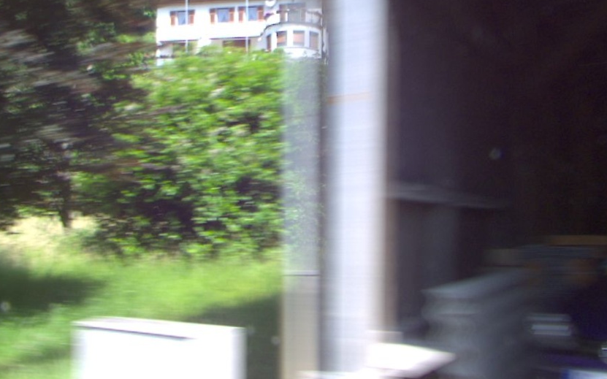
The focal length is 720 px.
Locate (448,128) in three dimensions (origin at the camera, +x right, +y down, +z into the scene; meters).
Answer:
(1.18, -0.47, 6.15)

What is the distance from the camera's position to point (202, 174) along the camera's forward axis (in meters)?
15.5

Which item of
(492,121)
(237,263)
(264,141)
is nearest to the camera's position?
(492,121)

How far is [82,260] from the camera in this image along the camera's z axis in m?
16.1

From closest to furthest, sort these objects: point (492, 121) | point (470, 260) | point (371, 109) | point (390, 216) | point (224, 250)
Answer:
point (371, 109), point (390, 216), point (470, 260), point (492, 121), point (224, 250)

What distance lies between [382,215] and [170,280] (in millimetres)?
9669

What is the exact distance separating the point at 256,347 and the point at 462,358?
64.7 inches

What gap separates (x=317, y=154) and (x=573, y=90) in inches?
363

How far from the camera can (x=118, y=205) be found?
56.3 feet

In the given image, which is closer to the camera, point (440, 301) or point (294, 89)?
point (294, 89)

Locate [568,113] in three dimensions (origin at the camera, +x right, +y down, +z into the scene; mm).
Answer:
(4111, -1108, 11927)

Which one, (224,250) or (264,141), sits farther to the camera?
(264,141)

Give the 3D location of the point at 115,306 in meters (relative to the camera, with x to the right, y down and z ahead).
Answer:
(-2.62, 1.56, 9.70)

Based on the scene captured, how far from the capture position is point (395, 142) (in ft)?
17.3

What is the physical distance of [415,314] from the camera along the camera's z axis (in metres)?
5.75

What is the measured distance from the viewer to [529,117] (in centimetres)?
947

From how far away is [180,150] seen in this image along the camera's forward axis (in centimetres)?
1616

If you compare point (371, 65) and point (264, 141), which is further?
point (264, 141)

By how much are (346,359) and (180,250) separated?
41.9 ft

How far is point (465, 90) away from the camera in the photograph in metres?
6.88

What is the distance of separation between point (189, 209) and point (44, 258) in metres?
3.66

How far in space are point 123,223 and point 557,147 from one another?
9.75 metres

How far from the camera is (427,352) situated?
479 cm
